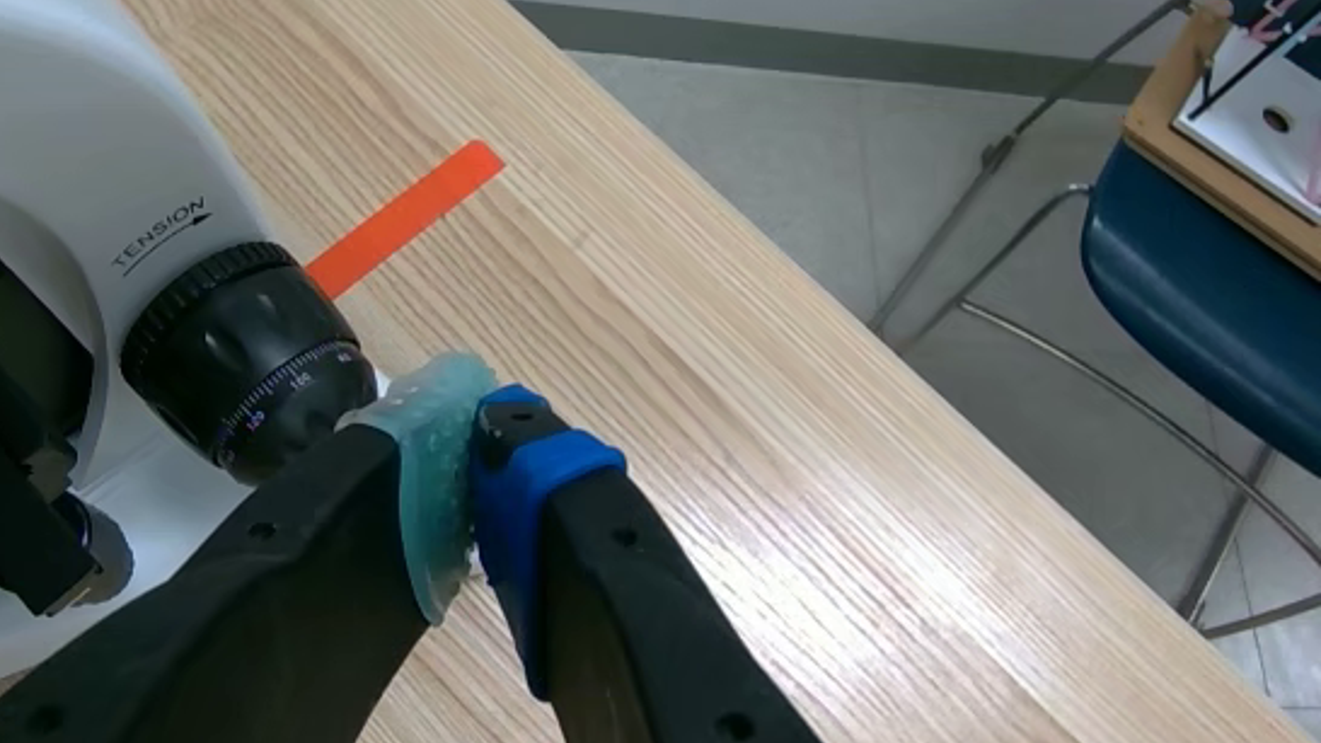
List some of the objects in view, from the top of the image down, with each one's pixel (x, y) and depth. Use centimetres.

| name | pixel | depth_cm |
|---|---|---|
| white device | [1266, 127] | 89.6 |
| wooden board | [1150, 129] | 89.9 |
| orange tape strip | [361, 250] | 42.1 |

